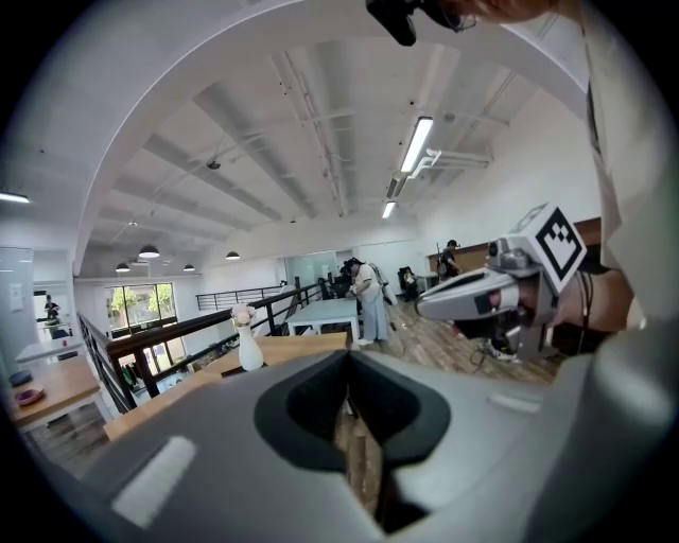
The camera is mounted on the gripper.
Input: which one closer to camera, the spot at (379, 170) or the vase @ (251, 351)?
Output: The vase @ (251, 351) is closer.
Input: Along the viewing direction, how far away is the spot at (321, 149)?
Output: Estimated at 7.6 feet.
Input: Please identify which of the spot at (197, 234) and the spot at (402, 180) is nearest the camera.
Output: the spot at (402, 180)
Input: What's the spatial distance between the spot at (402, 180) and the vase @ (251, 351)?
Output: About 11.2 feet apart.
Input: Now determine: the spot at (225, 330) or the spot at (218, 223), which is farther from the camera?
Output: The spot at (225, 330), it's more distant.
Input: Say the depth of the spot at (327, 230).
Output: The spot at (327, 230) sits about 19.8 feet away.
Input: how far the spot at (327, 230) from the spot at (379, 170)
Output: ~10.4 feet
